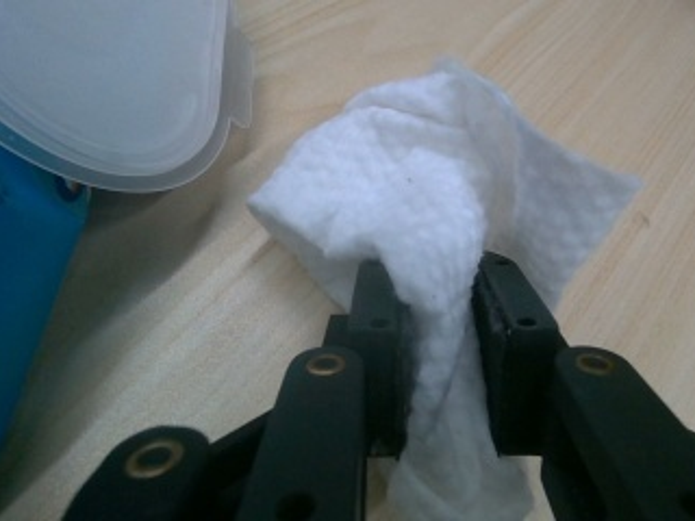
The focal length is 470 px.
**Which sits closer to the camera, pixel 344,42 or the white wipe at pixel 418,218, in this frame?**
white wipe at pixel 418,218

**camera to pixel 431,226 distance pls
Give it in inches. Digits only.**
3.4

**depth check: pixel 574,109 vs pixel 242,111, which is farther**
pixel 574,109

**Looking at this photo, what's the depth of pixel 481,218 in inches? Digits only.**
3.5

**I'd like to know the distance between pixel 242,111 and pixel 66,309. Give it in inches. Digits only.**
2.3

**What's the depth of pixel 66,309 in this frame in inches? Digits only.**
4.1

